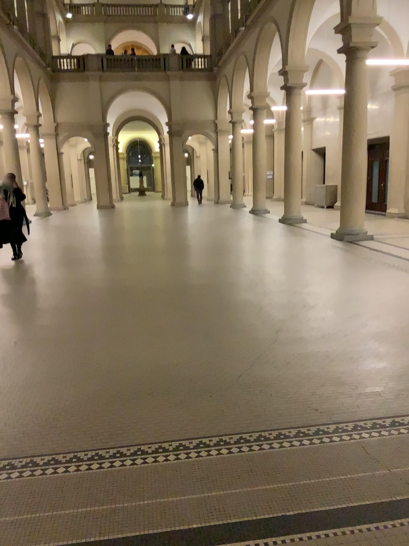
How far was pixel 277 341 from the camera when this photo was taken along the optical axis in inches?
169

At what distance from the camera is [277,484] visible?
7.66 ft

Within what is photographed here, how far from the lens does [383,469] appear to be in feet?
7.91

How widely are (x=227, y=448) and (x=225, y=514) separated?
0.53 m

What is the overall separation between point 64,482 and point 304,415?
5.01 ft

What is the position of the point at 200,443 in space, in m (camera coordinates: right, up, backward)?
(-0.02, -1.06, -2.71)

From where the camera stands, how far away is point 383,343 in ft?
13.5

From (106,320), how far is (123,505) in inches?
114

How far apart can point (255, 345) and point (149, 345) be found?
1.00m

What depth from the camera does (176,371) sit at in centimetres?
373

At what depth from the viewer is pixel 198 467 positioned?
2.49m

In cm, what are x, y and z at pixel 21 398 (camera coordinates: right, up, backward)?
(-134, -97, -332)

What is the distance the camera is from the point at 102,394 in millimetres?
3352

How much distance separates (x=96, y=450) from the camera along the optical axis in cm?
267

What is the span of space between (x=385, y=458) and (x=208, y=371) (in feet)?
5.16

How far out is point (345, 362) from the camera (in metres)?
3.75

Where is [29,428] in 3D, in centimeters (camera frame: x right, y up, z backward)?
(-112, -104, -291)
